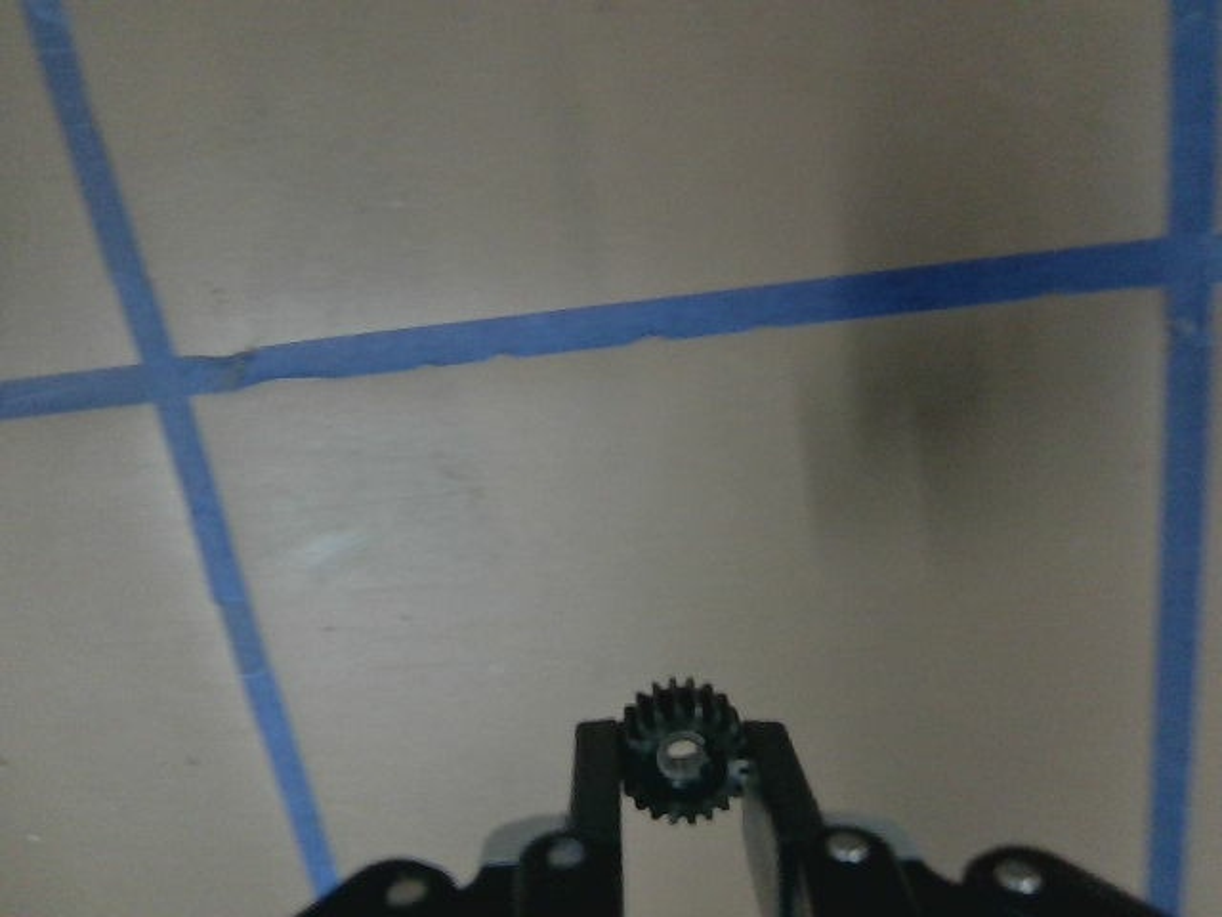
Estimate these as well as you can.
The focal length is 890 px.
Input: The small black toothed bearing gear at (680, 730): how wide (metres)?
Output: Approximately 0.019 m.
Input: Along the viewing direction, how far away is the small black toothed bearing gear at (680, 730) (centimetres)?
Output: Approximately 14.4 cm.
